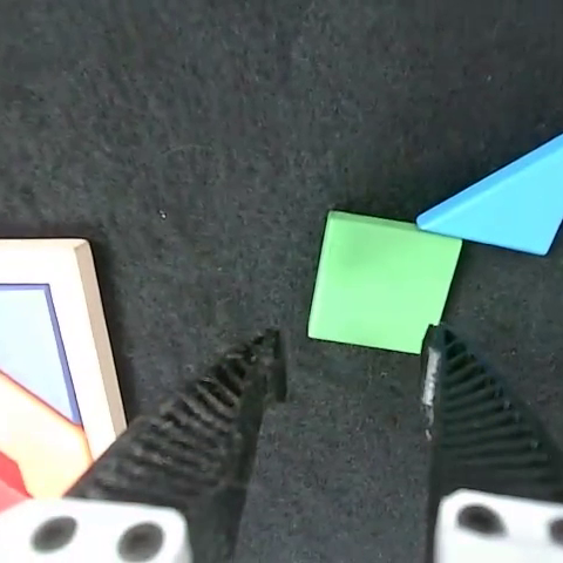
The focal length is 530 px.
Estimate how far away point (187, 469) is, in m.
0.087
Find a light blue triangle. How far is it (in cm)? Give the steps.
Location: (519, 195)
Edge pixels: (505, 166), (550, 245)
Size in the image = sqrt((550 - 505)^2 + (245 - 166)^2) = 91 px
Real size ≈ 2.4 cm
Depth = focal length * real size / size in the image = 530 * 2.4 / 91 = 14.0 cm
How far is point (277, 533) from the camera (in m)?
0.189
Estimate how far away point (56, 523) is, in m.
0.075
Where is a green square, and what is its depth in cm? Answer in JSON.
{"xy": [382, 282], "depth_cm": 14.4}
